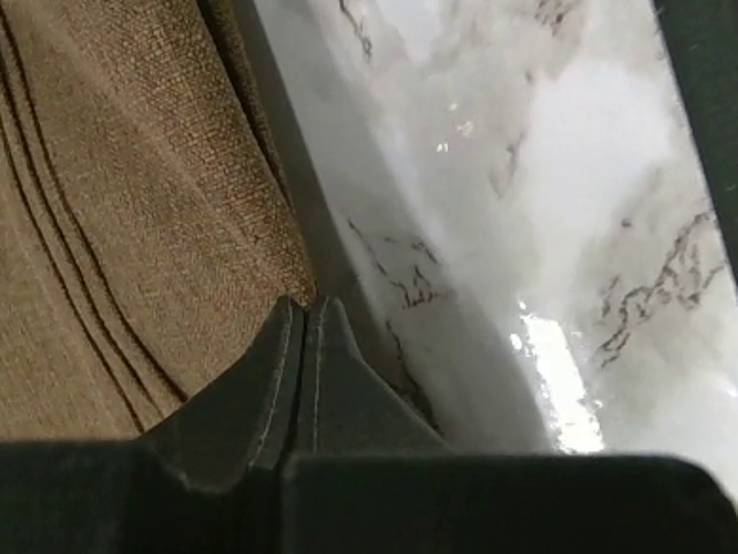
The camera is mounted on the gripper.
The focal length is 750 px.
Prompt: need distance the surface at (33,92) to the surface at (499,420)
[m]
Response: 0.149 meters

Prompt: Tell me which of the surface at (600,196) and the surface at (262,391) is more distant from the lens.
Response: the surface at (600,196)

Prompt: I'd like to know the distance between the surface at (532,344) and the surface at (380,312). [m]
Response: 0.038 meters

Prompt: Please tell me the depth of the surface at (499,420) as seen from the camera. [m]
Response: 0.191 meters

